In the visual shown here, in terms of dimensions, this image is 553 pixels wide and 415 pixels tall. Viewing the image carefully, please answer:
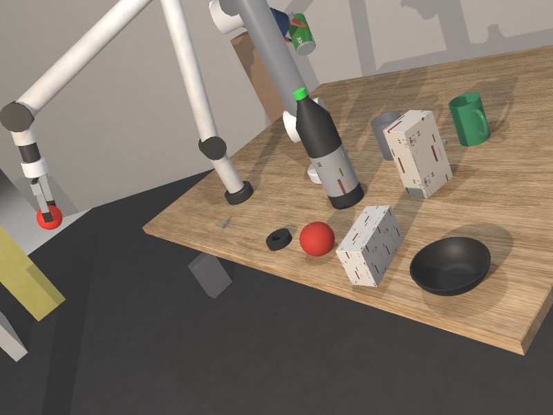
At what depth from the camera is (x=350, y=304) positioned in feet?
6.749

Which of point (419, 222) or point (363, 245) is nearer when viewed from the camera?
point (363, 245)

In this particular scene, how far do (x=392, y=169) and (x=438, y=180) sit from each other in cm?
18.9

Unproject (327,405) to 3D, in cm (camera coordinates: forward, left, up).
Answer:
(167.9, -18.4, -71.7)

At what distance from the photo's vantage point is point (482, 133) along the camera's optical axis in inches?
43.75

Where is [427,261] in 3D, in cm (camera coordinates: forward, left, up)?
(84.5, -27.5, -9.8)

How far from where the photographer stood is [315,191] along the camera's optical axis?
51.79 inches

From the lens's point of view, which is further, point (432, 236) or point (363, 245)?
point (432, 236)

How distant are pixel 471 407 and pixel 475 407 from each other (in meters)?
0.010

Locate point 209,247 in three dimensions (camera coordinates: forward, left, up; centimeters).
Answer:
(132.7, 19.1, -11.4)

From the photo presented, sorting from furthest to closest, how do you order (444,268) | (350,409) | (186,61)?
1. (350,409)
2. (186,61)
3. (444,268)

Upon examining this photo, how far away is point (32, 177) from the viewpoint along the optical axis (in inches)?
48.64

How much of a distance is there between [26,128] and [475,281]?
108.6 centimetres

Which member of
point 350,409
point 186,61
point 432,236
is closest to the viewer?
point 432,236

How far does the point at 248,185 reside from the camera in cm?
148.7

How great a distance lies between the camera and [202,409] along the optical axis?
1.934m

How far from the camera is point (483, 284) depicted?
773 millimetres

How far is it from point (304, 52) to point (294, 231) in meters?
0.636

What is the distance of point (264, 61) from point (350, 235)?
0.542 m

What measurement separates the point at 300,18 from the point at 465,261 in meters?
0.994

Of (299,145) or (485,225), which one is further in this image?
(299,145)

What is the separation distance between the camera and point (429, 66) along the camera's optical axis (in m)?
1.732

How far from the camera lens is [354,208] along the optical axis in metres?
1.149
